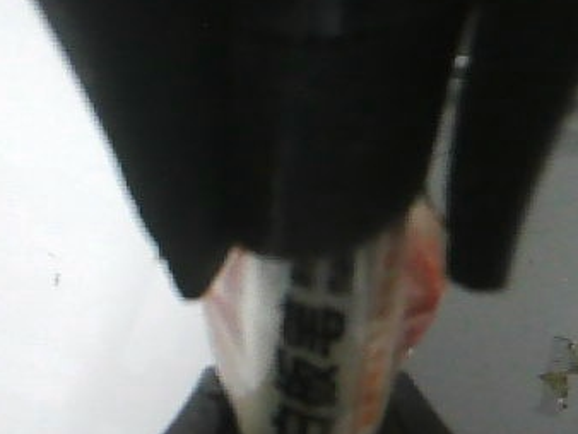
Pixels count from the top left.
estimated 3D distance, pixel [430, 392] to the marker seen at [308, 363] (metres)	1.019
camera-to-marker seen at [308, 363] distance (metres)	0.088
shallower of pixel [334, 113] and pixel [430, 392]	pixel [334, 113]
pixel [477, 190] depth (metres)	0.076
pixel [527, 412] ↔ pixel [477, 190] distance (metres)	1.003
